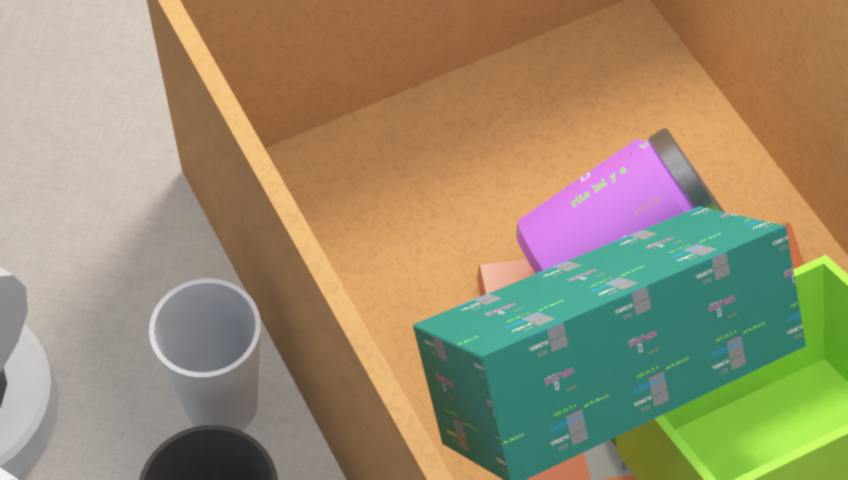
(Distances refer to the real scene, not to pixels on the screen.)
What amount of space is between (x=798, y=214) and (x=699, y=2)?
0.17 m

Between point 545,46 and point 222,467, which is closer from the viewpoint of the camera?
point 222,467

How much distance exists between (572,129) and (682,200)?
0.20 m

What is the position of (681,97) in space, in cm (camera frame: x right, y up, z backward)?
(19.4, 10.7, -111.3)

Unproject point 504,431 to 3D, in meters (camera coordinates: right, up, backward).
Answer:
(0.039, -0.094, -0.724)

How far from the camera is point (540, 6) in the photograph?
110.8cm

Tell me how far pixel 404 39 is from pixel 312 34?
0.276ft

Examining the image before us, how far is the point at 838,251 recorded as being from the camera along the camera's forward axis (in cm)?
104.8

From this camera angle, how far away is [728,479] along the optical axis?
2.873 ft

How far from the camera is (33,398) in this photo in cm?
93.9

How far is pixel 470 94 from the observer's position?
1.11m

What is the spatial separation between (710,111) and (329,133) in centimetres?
28.5

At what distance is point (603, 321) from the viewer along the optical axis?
2.432ft

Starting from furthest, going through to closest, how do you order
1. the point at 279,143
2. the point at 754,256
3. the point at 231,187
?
the point at 279,143, the point at 231,187, the point at 754,256

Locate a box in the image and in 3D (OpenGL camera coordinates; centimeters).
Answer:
(609,340), at (9.3, -5.1, -74.5)

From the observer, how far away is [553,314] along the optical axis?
74.2cm

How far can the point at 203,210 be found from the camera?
1.05 m

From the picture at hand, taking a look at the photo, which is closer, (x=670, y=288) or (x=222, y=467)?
(x=670, y=288)
